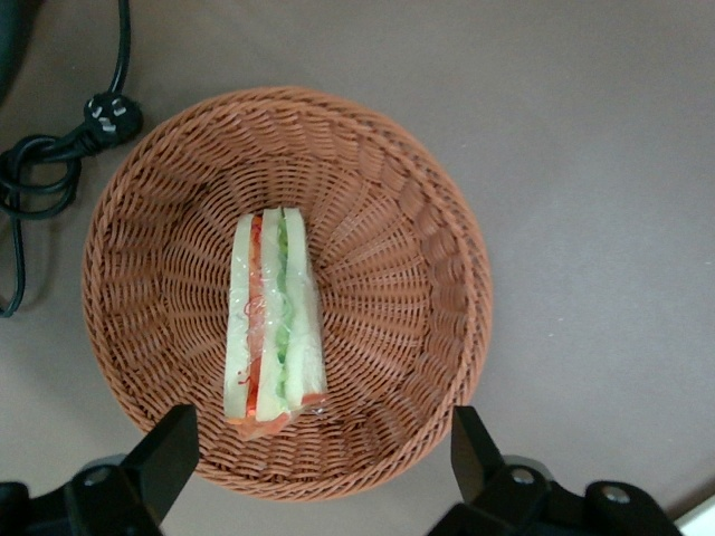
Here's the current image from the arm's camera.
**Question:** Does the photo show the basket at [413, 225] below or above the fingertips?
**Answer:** above

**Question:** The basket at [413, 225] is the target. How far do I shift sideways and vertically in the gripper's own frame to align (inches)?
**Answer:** 2.1 inches to the right, then 2.4 inches up

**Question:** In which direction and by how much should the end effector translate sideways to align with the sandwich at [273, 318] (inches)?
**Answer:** 1.6 inches to the left

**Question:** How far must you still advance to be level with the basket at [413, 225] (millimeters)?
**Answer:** 167 millimeters

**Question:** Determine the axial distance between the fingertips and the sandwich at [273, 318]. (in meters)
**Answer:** 0.099 meters

